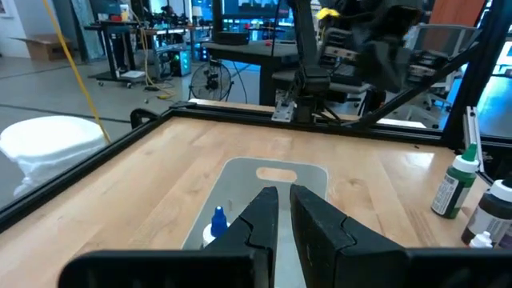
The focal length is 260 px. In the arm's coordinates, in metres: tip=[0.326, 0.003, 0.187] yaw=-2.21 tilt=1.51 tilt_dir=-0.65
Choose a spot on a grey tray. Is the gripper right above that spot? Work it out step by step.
Grey tray: pixel (238, 185)
Spot straight below the gripper: below the image
Offset right in the image: about -0.028 m
Offset up in the image: about 0.234 m
Image right, in the arm's axes = (cos(yaw), sin(yaw)) = (cos(-2.21), sin(-2.21)) = (-0.597, -0.803)
Image up, in the arm's axes = (-sin(yaw), cos(yaw)) = (0.803, -0.597)
Move = offset right * image right + offset up * image up = -0.028 * (-0.597, -0.803) + 0.234 * (0.803, -0.597) = (0.205, -0.117) m
Target = tip + move = (0.326, 0.003) + (0.205, -0.117) = (0.531, -0.114) m
Length of the move = sqrt(0.205^2 + (-0.117)^2) = 0.236 m
Lined up (within 0.02 m)? 0.236 >= 0.02, so no
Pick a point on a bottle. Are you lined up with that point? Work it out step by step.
Bottle: pixel (461, 172)
Spot straight below the gripper: below the image
Offset right in the image: about 0.283 m
Offset up in the image: about 0.224 m
Image right, in the arm's axes = (cos(yaw), sin(yaw)) = (cos(-2.21), sin(-2.21)) = (-0.597, -0.803)
Image up, in the arm's axes = (-sin(yaw), cos(yaw)) = (0.803, -0.597)
Move = offset right * image right + offset up * image up = 0.283 * (-0.597, -0.803) + 0.224 * (0.803, -0.597) = (0.011, -0.361) m
Target = tip + move = (0.326, 0.003) + (0.011, -0.361) = (0.337, -0.358) m
Length of the move = sqrt(0.011^2 + (-0.361)^2) = 0.361 m
Lined up (within 0.02 m)? 0.361 >= 0.02, so no
